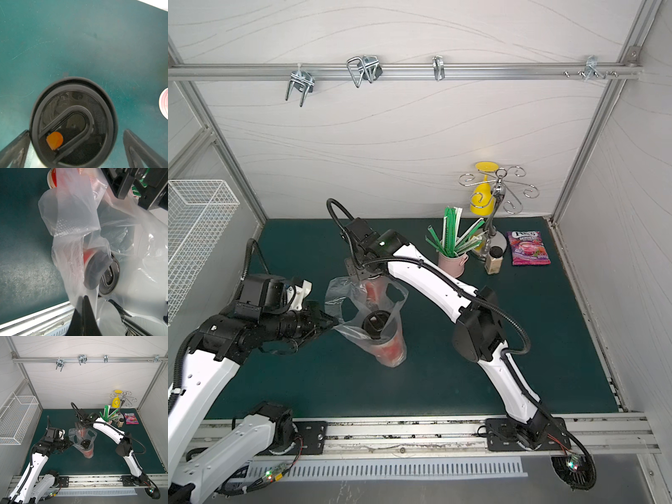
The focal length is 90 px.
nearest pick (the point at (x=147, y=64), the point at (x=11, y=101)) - the point at (x=11, y=101)
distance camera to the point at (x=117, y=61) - 289 millimetres
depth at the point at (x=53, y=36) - 280 millimetres
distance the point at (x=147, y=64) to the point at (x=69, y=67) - 227 millimetres
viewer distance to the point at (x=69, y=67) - 275 millimetres
